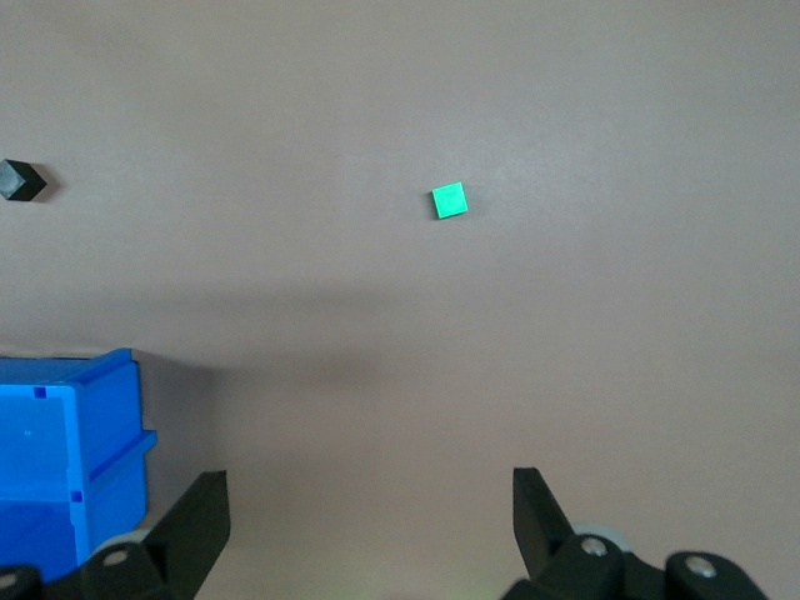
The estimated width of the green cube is 4.0cm.
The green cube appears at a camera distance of 57.3cm.
